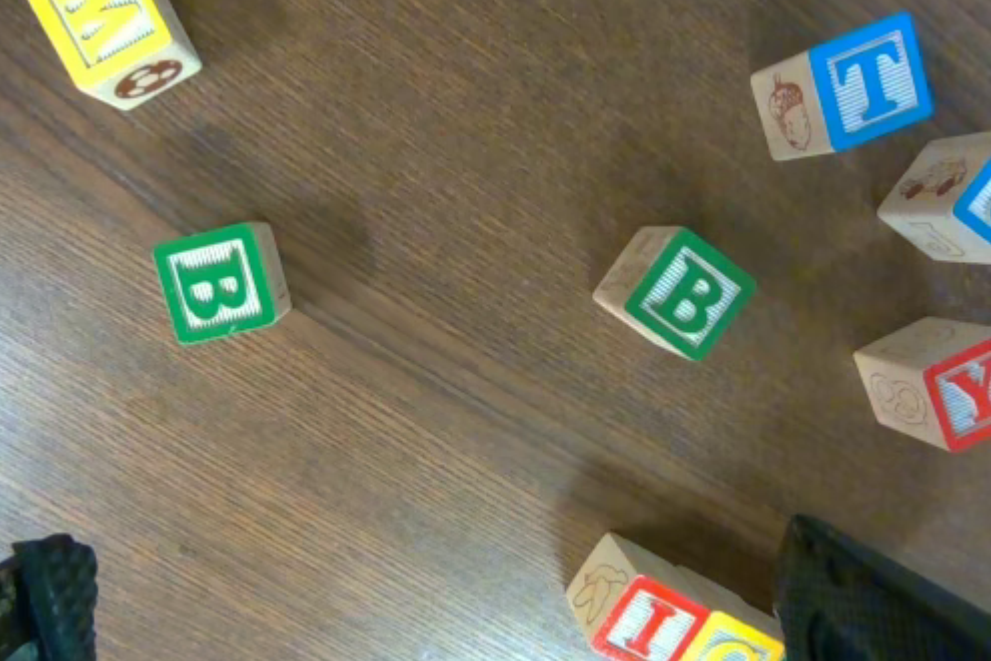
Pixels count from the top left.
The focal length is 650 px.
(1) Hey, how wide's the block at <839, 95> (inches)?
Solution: 1.2
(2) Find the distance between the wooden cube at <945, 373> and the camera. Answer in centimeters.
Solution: 19.9
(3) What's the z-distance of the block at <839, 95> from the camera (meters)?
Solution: 0.184
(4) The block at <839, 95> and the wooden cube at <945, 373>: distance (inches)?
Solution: 3.6
